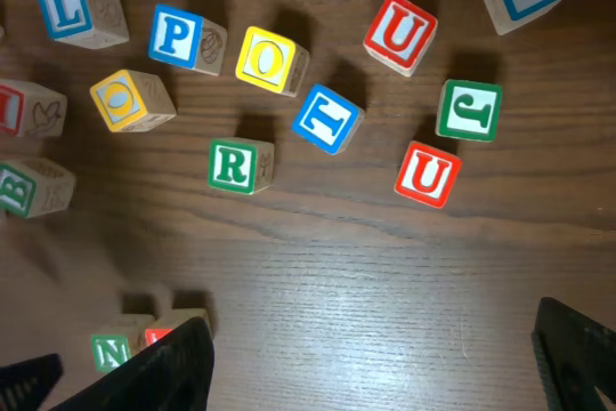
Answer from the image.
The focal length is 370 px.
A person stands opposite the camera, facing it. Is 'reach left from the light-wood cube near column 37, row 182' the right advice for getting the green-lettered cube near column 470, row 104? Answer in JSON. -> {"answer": "yes"}
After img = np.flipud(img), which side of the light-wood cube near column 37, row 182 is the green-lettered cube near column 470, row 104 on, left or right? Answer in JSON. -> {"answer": "right"}
